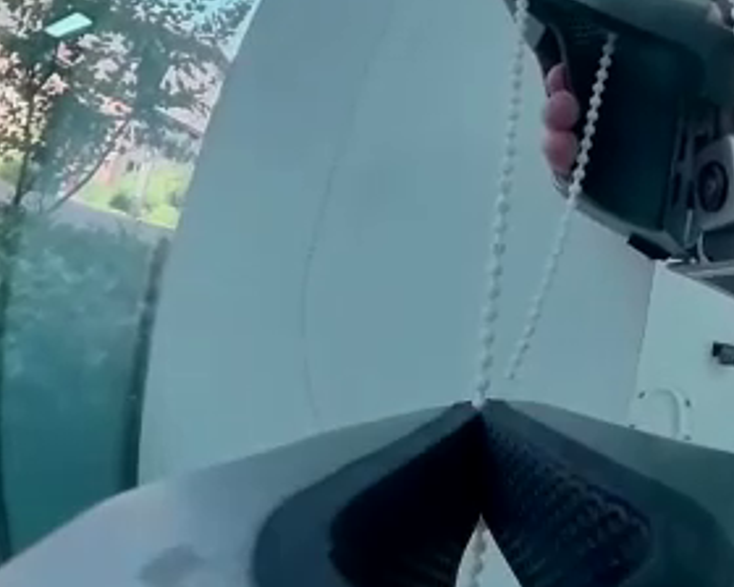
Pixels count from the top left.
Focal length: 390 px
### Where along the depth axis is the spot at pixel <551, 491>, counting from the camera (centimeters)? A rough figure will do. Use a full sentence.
The distance between the lens and the spot at pixel <551, 491> is 8 cm.

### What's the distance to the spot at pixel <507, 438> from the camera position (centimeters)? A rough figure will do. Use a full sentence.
The camera is separated from the spot at pixel <507, 438> by 9 cm.

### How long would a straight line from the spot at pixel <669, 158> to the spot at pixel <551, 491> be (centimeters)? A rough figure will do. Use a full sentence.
The spot at pixel <551, 491> lies at a distance from the spot at pixel <669, 158> of about 13 cm.

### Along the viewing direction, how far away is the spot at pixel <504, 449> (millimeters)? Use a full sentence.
The camera sees the spot at pixel <504, 449> at a depth of 93 mm.

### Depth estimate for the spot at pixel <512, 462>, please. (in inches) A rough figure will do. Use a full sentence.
The spot at pixel <512, 462> lies at roughly 4 in from the camera.

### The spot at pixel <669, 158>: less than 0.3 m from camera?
Yes.

